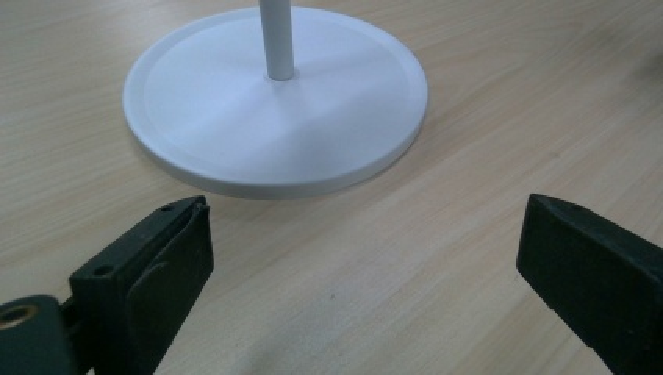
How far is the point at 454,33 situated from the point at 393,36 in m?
0.060

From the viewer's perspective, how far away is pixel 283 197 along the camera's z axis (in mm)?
182

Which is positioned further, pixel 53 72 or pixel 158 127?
pixel 53 72

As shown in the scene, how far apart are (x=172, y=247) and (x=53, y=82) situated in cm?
24.3

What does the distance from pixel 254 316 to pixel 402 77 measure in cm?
18.4

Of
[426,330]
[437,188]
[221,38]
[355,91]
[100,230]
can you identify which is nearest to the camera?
[426,330]

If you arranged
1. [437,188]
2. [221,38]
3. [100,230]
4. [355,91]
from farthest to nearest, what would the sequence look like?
[221,38] → [355,91] → [437,188] → [100,230]

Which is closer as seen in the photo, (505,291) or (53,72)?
(505,291)

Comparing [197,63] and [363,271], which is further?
[197,63]

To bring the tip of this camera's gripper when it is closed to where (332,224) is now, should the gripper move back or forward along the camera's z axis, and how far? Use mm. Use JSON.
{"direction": "forward", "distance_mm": 61}

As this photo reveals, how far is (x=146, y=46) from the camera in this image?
0.269 metres

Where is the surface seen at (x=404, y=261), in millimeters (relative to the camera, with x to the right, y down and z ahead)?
(36, 36, 163)

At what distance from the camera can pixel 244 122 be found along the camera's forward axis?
20.4 cm

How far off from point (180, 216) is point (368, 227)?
0.362 feet

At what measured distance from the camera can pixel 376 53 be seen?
0.851 feet

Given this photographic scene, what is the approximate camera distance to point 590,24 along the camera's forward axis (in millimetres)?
338

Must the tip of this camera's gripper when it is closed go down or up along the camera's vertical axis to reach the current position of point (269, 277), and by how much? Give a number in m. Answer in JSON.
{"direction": "down", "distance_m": 0.035}

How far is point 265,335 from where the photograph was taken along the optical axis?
0.138m

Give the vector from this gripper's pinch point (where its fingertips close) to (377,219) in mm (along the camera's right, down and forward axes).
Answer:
(14, 10, 64)

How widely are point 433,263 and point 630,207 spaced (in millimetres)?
127

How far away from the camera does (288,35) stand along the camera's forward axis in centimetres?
21.4

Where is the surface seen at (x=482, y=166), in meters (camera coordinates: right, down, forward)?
(0.093, -0.012, 0.205)

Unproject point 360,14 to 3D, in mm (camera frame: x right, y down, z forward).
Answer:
(29, -165, 324)

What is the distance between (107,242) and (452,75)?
255 millimetres

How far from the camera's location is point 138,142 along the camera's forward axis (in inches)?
7.96

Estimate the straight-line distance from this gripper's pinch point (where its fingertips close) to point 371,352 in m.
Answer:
0.065

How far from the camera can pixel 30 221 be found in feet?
0.544
